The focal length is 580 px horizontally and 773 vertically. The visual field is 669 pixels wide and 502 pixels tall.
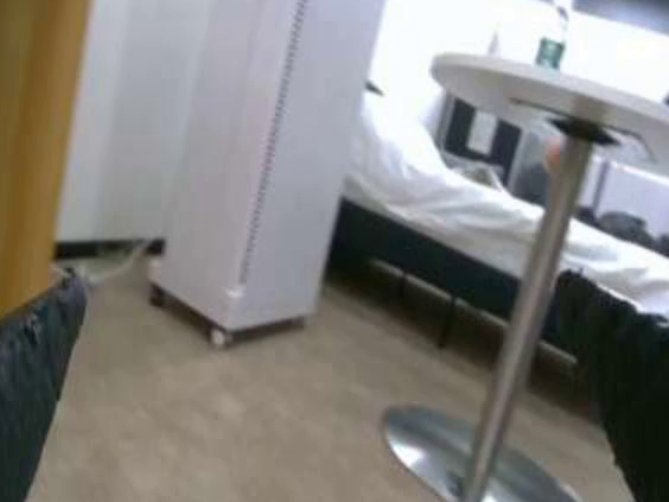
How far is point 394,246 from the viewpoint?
2.480 metres

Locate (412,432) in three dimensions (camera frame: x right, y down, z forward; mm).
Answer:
(196, 350, 1481)

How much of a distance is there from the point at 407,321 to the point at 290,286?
963mm

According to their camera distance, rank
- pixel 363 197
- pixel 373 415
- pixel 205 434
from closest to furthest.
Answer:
pixel 205 434 → pixel 373 415 → pixel 363 197

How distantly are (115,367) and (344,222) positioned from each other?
1470 mm

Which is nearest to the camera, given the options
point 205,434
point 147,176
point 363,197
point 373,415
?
point 205,434

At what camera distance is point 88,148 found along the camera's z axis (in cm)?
162.1

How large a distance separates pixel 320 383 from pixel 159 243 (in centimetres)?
83.3

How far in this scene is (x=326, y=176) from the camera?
5.711 feet

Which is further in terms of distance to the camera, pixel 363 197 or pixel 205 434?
pixel 363 197

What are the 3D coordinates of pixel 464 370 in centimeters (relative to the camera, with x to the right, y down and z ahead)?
(48.2, 33.9, 219.3)

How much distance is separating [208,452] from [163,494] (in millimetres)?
161

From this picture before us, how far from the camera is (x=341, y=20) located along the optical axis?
1.572 metres

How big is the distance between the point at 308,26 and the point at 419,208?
1.055 metres

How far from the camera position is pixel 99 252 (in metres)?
1.783

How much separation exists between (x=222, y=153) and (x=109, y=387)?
564 mm

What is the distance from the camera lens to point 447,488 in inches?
50.36

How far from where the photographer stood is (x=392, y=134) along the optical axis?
2455 millimetres

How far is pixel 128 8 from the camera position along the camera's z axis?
162.7cm

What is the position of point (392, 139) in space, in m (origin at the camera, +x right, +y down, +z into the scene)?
(0.232, -0.347, 2.445)

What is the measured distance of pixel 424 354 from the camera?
7.246 ft

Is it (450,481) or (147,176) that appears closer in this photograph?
(450,481)

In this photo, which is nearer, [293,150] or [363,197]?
[293,150]
